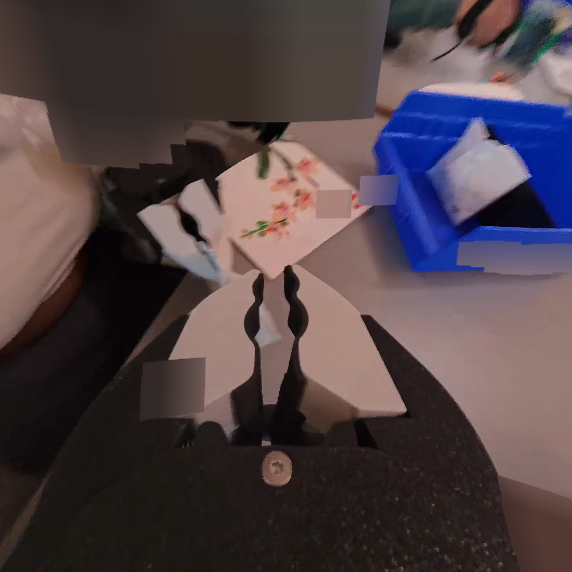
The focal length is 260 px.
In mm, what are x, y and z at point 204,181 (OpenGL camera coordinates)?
(-75, 95, -234)

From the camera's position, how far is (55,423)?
0.271m

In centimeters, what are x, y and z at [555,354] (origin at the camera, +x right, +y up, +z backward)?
(31.4, -8.1, -30.7)

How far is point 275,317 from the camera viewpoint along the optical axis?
26.9 centimetres

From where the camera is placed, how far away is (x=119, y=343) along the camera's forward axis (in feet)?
1.027

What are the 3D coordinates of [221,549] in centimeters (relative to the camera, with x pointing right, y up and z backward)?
(-1.0, -4.1, -3.9)

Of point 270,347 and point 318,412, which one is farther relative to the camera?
point 270,347

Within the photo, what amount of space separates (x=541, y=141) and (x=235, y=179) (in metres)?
0.466

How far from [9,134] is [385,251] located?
0.373 m

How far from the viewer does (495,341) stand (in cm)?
30.2

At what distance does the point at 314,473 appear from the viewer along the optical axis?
4.8 cm

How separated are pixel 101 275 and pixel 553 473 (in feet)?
1.722

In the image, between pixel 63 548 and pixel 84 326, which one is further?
pixel 84 326

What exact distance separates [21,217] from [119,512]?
0.826 feet

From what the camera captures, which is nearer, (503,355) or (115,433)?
(115,433)

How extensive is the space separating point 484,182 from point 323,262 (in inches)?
9.25

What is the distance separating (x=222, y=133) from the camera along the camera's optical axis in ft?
1.382

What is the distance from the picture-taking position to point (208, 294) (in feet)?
0.882

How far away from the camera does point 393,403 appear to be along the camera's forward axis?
6.5cm

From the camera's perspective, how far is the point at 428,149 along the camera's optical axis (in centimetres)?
39.1

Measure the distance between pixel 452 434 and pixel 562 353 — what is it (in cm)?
38.3

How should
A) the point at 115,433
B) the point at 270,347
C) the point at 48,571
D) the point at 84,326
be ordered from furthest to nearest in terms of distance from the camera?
the point at 84,326 → the point at 270,347 → the point at 115,433 → the point at 48,571

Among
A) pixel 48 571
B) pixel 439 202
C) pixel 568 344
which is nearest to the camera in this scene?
pixel 48 571
